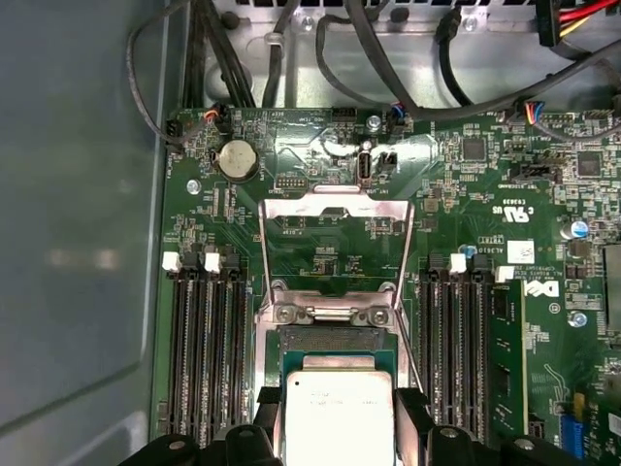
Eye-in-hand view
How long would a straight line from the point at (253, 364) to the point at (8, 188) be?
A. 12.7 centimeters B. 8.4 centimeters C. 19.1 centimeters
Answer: A
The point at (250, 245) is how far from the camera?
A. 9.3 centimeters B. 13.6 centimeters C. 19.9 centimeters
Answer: C
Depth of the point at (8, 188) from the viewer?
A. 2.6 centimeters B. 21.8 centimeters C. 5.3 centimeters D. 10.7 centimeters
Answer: D
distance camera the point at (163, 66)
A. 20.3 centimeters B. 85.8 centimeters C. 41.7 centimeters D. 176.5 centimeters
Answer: A
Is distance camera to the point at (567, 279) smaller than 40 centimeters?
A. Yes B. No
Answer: A
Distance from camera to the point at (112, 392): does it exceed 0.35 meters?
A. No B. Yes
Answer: A
